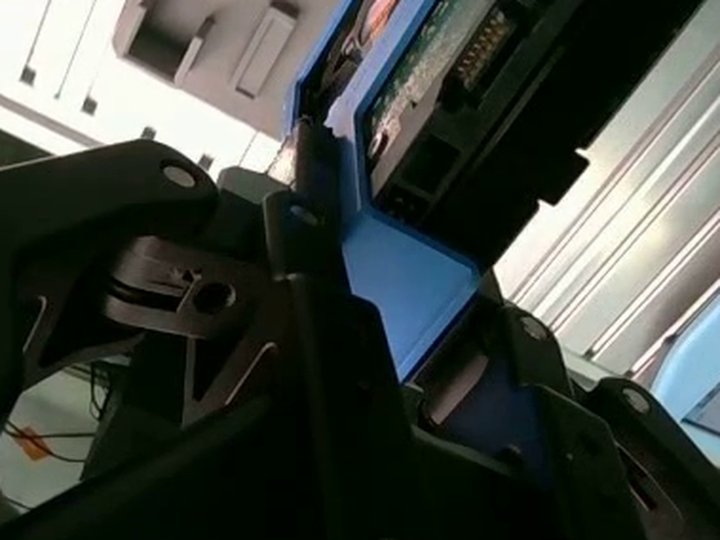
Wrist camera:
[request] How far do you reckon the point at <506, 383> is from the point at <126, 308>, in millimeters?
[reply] Just about 57 mm.
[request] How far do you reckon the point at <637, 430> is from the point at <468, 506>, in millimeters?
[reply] Just about 43 mm.
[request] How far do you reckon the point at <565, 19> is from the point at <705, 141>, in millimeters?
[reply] Just about 421 mm.
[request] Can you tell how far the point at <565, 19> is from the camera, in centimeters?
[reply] Estimated at 11.1 cm.
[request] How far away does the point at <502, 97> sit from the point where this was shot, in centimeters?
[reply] Close to 11.8 cm.
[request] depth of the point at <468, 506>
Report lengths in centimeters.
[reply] About 8.5 cm.
